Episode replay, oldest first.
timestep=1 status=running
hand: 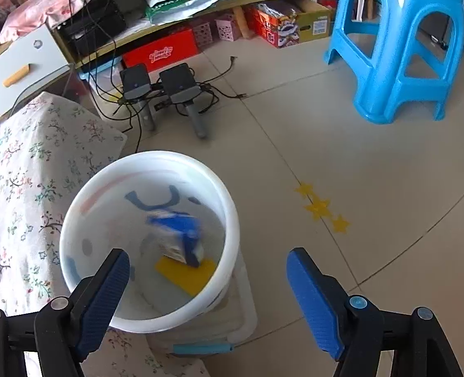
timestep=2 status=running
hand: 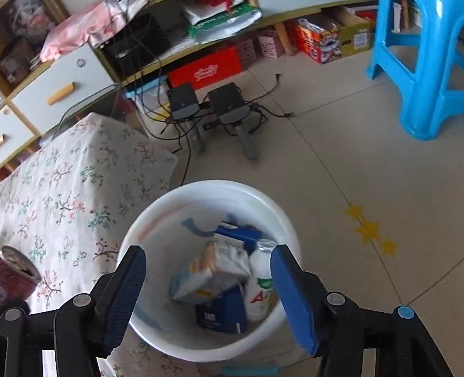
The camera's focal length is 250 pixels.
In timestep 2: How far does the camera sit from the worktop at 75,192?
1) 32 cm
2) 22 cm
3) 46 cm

1

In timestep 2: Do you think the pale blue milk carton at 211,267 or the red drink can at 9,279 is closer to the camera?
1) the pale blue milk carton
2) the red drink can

2

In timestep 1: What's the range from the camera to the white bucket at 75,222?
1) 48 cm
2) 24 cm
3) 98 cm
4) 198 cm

2

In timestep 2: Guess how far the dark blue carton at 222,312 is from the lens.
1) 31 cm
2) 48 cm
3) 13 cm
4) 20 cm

1

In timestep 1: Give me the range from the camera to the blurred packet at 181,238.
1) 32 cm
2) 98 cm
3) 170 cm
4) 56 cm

1

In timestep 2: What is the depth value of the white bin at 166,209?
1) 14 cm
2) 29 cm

2

